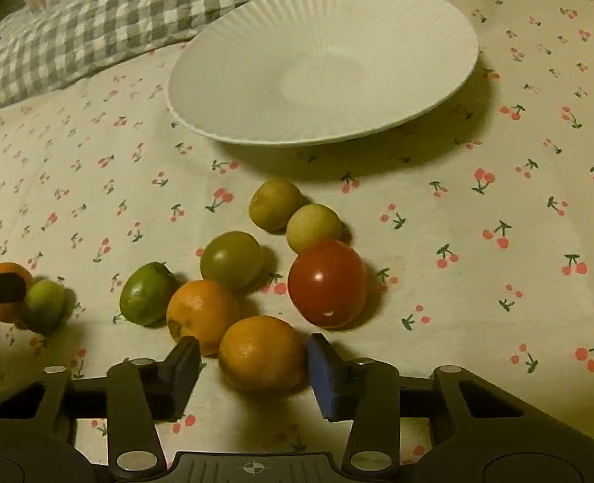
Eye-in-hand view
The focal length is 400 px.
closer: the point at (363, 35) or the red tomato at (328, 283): red tomato at (328, 283)
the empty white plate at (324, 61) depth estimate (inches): 11
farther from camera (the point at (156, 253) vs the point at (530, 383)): point at (156, 253)
